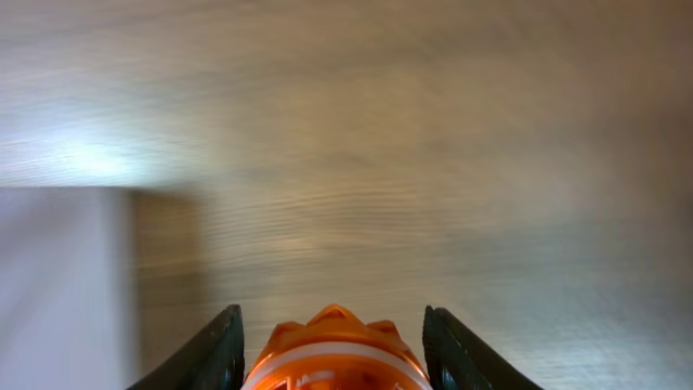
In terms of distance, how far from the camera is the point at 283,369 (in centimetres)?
7.5

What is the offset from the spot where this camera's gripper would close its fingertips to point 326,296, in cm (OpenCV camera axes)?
(-1.0, 2.5, 11.0)

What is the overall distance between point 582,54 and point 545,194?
79 mm

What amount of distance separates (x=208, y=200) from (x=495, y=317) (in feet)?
0.588

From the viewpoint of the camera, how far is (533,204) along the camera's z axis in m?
0.196

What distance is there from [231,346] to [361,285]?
13.1cm

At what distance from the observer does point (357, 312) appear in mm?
204

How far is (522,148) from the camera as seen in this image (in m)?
0.195

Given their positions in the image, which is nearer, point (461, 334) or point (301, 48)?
point (461, 334)

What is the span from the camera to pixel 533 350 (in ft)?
0.649

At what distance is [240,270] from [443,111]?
149 millimetres

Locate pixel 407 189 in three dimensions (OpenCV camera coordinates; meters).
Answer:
(0.036, -0.003, 0.200)

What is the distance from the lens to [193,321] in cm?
21.0

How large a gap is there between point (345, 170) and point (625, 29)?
0.561 feet

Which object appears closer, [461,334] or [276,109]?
[461,334]

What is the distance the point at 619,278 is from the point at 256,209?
20.9 cm

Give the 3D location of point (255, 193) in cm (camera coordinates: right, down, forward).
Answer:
(-5.2, 0.0, 20.5)

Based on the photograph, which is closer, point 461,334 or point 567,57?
point 461,334

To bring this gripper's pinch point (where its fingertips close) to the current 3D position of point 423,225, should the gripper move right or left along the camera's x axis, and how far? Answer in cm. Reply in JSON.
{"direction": "right", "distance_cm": 4.6}

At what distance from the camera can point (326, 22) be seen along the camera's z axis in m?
0.200

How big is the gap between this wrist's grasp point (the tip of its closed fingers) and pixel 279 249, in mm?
116

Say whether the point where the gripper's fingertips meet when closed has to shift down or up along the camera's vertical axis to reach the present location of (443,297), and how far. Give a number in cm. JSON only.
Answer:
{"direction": "down", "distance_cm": 2.4}

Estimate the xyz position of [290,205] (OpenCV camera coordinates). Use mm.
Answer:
(-30, 7, 204)

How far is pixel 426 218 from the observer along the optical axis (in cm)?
19.9

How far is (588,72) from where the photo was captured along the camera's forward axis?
0.629 ft
